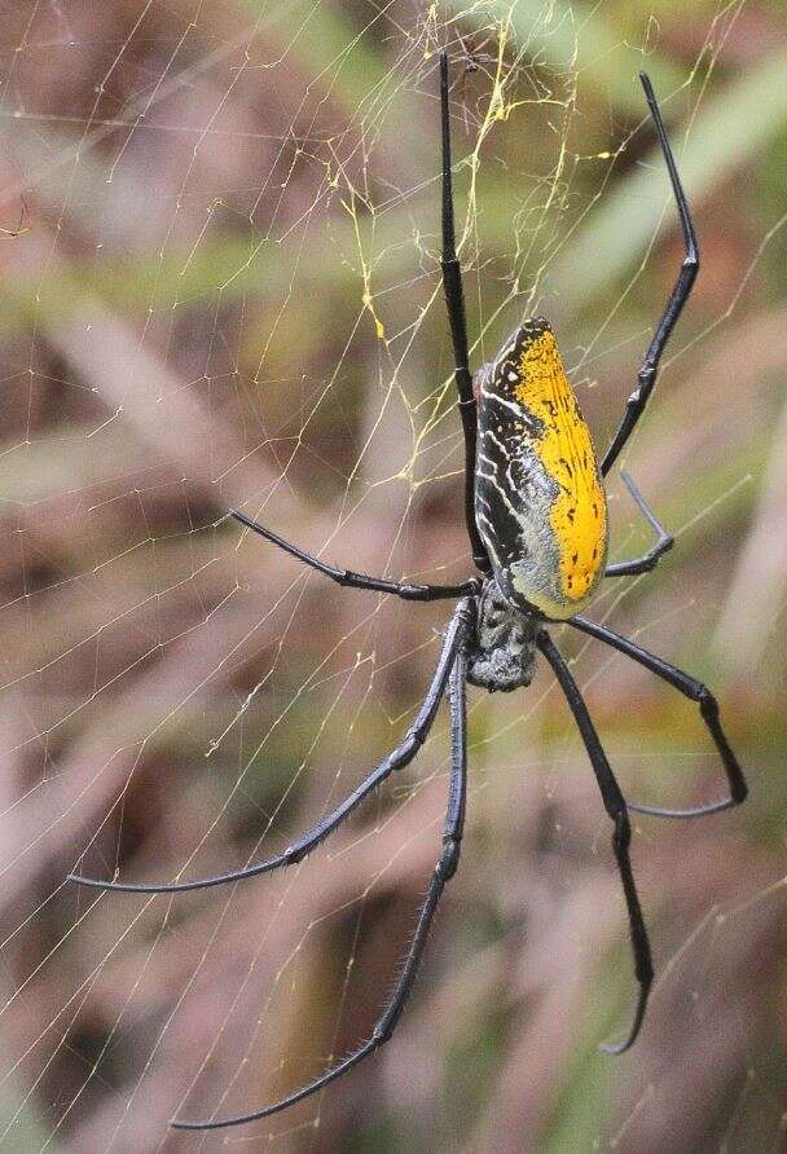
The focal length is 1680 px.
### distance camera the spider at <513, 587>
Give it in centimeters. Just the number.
18.8

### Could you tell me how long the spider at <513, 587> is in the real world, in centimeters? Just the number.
11.5

